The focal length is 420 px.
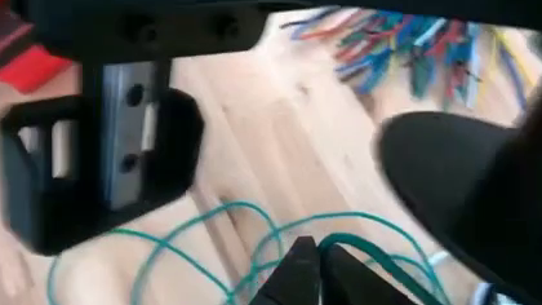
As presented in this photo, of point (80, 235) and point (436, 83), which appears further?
point (436, 83)

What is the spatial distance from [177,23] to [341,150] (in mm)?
206

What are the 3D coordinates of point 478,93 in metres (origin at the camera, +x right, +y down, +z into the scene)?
(0.141, -0.040, 0.284)

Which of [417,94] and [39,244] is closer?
[39,244]

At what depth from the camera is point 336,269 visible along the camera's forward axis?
0.085m

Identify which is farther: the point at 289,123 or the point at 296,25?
the point at 296,25

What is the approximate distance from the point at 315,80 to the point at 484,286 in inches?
6.73

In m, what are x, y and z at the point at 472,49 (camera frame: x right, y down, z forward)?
(0.134, -0.068, 0.279)

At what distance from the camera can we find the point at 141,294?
25.7 centimetres

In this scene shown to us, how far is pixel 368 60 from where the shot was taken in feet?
0.970

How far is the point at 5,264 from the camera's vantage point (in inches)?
10.78

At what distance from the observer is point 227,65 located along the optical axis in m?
0.312

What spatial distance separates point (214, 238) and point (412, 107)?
159 mm

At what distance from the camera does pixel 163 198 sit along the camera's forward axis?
135mm

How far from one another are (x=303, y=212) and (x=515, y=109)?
0.159 m

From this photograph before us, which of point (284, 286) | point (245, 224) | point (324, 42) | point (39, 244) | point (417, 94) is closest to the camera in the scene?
point (284, 286)

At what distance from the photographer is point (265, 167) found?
0.280 meters

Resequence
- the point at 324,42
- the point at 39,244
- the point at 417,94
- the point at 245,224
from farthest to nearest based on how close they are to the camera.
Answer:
the point at 324,42 > the point at 417,94 > the point at 245,224 > the point at 39,244

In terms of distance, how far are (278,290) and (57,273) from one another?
0.805 ft

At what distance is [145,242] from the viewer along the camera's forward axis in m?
0.269

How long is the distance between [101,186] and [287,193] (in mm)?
166

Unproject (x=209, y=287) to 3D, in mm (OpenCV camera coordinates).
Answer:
(-38, 84, 254)

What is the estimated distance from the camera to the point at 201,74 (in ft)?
1.024
